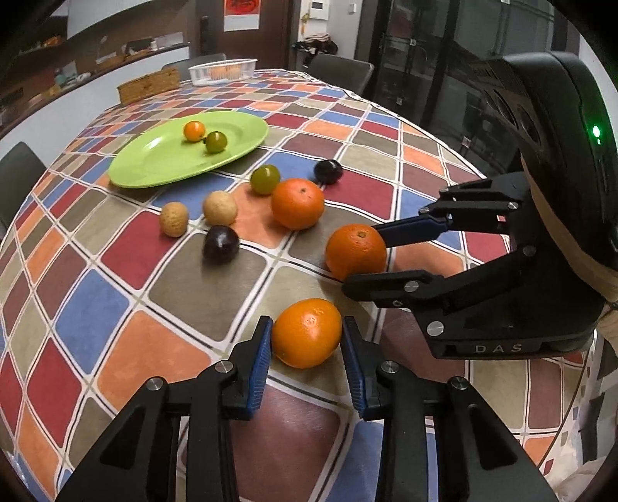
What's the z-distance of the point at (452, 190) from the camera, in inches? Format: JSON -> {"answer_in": 5.5}
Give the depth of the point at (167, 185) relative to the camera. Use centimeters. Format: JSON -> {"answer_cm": 21.6}
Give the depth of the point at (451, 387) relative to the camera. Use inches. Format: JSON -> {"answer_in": 2.4}
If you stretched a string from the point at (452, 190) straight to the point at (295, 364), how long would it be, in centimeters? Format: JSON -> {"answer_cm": 15.1}
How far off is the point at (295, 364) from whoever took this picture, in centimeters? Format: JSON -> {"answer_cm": 10.5}
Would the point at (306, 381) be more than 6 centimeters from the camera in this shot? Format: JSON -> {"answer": true}
